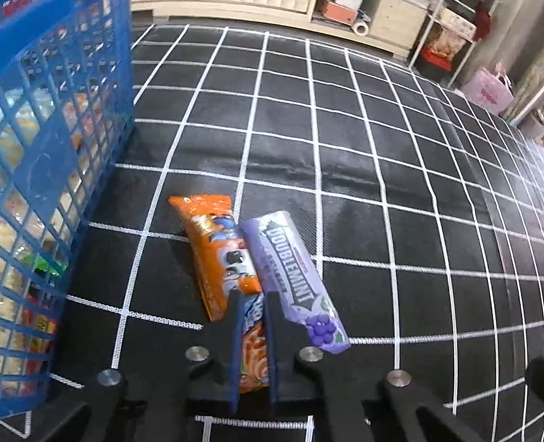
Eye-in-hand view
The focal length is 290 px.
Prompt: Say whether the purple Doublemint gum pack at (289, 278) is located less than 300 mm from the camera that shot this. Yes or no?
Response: Yes

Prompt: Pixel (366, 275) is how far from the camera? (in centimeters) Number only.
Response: 16.3

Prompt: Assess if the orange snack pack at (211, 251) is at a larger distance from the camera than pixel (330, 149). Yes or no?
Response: No

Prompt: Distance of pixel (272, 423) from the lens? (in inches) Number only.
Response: 4.5

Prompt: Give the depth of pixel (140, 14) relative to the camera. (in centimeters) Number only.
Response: 108.2

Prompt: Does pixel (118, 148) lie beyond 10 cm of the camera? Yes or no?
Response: Yes

